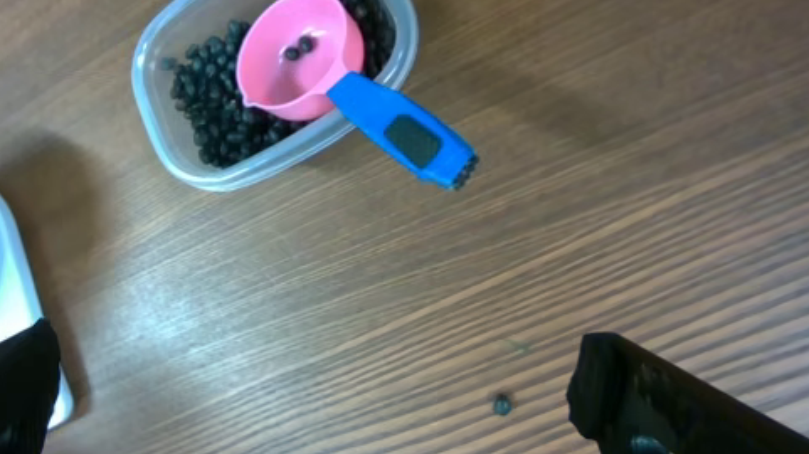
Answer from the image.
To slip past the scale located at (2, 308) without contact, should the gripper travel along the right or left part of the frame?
right

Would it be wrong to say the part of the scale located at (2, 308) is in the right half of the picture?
yes

